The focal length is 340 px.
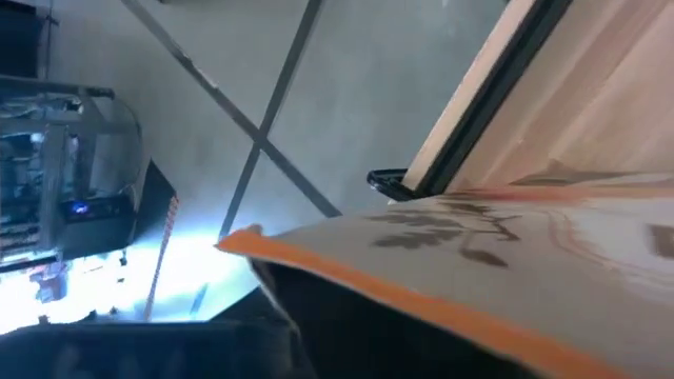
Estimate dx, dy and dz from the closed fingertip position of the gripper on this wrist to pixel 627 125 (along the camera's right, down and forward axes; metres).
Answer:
(0.198, -0.068, 0.135)

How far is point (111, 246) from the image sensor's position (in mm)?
3371

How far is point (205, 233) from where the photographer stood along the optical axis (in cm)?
238.6

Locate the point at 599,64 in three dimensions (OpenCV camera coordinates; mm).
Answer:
(193, -95, 251)

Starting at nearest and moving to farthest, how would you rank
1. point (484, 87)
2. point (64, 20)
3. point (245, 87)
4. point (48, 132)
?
point (484, 87)
point (245, 87)
point (48, 132)
point (64, 20)

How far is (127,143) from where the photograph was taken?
9.870 feet

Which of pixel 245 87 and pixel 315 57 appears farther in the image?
pixel 245 87

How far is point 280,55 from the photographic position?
1.68m

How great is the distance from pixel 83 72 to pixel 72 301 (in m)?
2.49

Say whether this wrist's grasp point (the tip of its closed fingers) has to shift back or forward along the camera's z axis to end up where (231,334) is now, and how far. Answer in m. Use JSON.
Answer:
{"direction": "back", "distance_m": 0.074}

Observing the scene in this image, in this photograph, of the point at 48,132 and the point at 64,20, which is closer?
the point at 48,132

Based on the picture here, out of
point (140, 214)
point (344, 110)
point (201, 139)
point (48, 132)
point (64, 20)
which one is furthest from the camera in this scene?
point (64, 20)

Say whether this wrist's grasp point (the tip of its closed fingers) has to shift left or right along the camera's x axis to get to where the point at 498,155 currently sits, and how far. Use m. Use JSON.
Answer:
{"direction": "right", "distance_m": 0.132}

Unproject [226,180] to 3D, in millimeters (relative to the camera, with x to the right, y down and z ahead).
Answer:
(-703, -77, 2123)

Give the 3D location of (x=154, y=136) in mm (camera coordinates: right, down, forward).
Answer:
(-1474, -449, 2691)

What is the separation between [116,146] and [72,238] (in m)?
0.90

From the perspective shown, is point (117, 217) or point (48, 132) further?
point (117, 217)

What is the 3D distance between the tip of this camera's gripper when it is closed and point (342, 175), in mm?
1407

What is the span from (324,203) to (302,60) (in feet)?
2.22

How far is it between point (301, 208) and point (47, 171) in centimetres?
249.2

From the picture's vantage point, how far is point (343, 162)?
1.50 m

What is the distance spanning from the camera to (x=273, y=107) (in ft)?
5.77

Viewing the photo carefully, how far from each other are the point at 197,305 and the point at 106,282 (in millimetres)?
1871

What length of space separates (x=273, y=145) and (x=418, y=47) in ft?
2.95

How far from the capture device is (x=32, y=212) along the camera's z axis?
9.677ft

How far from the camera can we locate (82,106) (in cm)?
292.5

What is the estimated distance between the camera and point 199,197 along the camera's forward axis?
2368 mm
